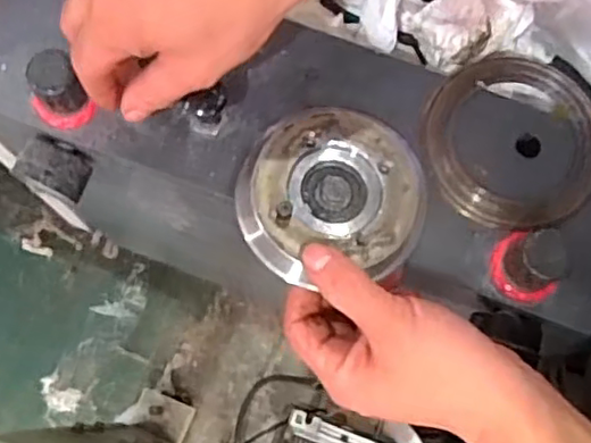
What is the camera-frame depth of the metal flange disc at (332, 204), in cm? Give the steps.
Opposite edges: (234, 196), (426, 196)
Real size parallel to the image plane ≈ 10.2 cm
Apparent size = 426 - 234 = 192 px
Focal length ≈ 710 px
Distance from the camera = focal length × real size / apparent size = 710 × 10.2 / 192 = 37.7 cm
